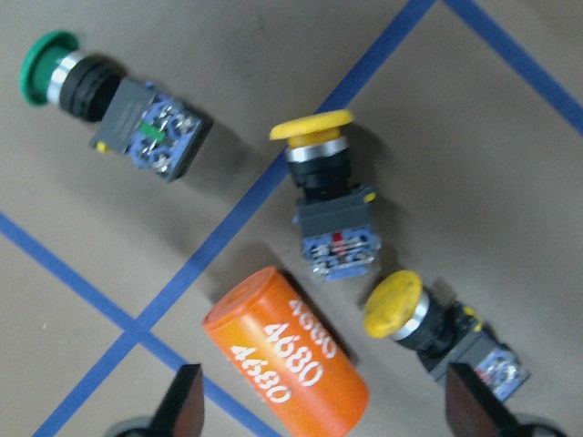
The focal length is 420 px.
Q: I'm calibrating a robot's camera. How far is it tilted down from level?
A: 79°
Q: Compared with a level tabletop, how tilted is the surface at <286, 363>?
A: 13°
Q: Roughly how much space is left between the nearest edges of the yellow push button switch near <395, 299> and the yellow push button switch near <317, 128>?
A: 2.9 inches
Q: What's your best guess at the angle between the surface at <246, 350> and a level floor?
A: 10°
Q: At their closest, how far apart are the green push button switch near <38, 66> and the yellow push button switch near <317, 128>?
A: 3.7 inches
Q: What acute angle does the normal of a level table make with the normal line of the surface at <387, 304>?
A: 81°
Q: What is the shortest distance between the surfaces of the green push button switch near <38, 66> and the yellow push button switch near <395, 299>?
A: 7.0 inches
